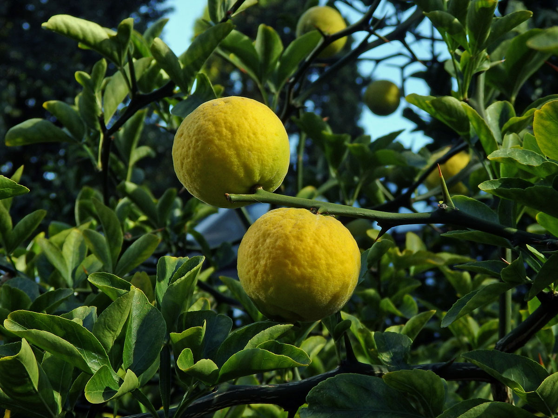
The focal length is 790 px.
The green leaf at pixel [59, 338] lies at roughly twenty-seven centimetres from the camera.
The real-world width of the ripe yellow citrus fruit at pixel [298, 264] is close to four centimetres.
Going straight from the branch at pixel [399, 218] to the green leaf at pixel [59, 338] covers twelve centimetres.
